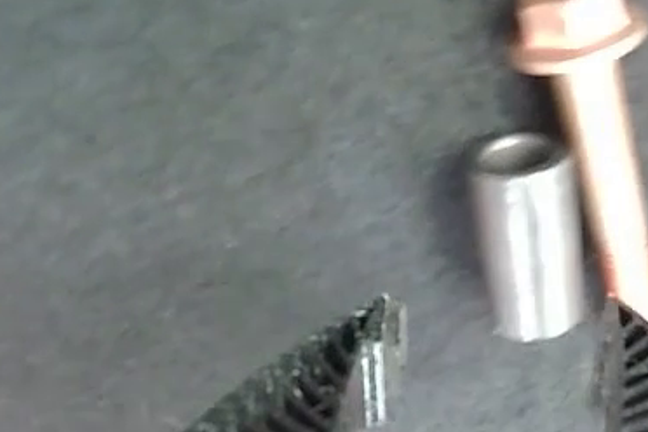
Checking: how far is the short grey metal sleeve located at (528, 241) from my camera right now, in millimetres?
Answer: It's about 154 mm away.
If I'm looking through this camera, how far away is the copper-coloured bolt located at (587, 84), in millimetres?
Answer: 141 mm from the camera.
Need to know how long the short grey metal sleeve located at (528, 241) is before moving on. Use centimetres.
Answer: 4.4 cm or so.
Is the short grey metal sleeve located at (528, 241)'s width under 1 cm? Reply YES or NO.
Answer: NO
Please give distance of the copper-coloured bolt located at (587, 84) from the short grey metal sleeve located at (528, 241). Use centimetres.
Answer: 3.2 cm or so.
